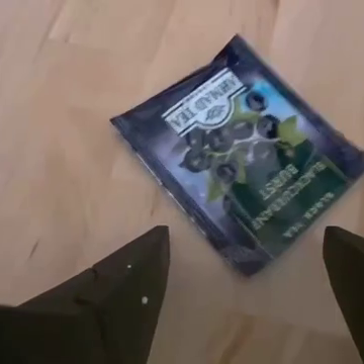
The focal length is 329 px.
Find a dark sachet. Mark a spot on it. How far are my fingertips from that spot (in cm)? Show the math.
Where the fingertips would meet: at (251, 239), depth: about 10.9 cm
Dark sachet: at (239, 192), depth: about 11.7 cm
Forward = object depth - fingertip depth = 11.7 - 10.9 = 0.8 cm
Right of the fingertips: about -0.4 cm
Down from the fingertips: about -1.5 cm
Distance = sqrt(forward^2 + right^2 + down^2) = sqrt(0.8^2 + (-0.4)^2 + (-1.5)^2) = 1.7 cm
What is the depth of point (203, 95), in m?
0.13
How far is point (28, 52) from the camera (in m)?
0.14
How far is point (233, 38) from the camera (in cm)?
13.8
